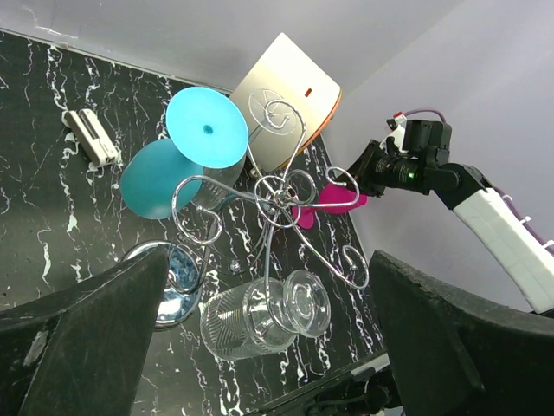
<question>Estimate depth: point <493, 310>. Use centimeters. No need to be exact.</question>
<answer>about 8 centimeters</answer>
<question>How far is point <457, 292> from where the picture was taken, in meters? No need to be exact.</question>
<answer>about 0.09 meters</answer>
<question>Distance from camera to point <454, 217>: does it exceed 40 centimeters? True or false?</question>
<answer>true</answer>
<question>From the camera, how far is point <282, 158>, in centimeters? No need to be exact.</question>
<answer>about 69 centimeters</answer>
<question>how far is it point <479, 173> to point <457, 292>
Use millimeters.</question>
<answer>about 516 millimeters</answer>
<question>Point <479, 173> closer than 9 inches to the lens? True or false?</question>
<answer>false</answer>
